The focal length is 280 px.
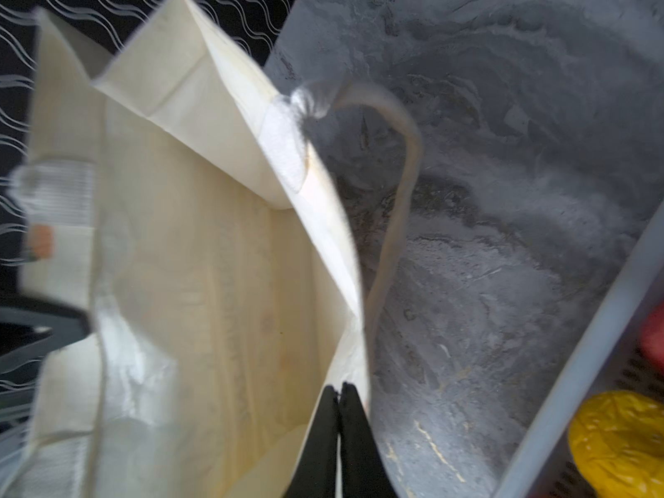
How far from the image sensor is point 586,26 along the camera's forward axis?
0.273 metres

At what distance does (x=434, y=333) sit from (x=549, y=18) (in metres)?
0.348

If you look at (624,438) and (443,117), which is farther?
(443,117)

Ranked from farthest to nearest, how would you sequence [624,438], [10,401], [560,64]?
[10,401]
[560,64]
[624,438]

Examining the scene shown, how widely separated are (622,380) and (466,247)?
156 mm

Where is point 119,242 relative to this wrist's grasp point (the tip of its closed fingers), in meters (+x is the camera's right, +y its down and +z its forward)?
(-0.131, -0.052, 0.078)

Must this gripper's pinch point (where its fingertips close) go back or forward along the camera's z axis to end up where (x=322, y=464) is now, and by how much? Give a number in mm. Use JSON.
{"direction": "back", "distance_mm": 32}

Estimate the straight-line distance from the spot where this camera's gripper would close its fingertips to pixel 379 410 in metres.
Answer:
0.271

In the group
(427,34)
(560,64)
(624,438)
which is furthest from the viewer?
(427,34)

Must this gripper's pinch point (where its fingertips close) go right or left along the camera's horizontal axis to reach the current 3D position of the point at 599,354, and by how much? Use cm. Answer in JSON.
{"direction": "right", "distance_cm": 15.6}

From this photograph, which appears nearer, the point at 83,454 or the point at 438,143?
the point at 83,454

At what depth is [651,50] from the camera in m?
0.243

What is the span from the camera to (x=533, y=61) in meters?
0.294

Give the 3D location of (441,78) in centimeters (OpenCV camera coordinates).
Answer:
(14.1, -20.5, 34.7)

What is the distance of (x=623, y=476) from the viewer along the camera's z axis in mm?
147

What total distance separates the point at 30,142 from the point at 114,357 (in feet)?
0.395

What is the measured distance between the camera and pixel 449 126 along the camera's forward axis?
33.2cm

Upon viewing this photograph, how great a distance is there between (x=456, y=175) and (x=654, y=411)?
23.8cm

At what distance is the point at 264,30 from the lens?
580 mm

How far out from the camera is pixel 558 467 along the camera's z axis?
9.14 inches

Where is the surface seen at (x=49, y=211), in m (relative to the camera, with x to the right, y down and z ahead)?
(-0.154, -0.020, 0.156)

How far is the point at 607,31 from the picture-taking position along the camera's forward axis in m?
0.263

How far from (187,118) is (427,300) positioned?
278mm

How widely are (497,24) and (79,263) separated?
456 mm

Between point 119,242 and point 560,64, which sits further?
point 560,64

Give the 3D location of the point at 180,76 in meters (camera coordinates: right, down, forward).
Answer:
(-0.082, -0.087, 0.151)

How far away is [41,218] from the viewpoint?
15.5cm
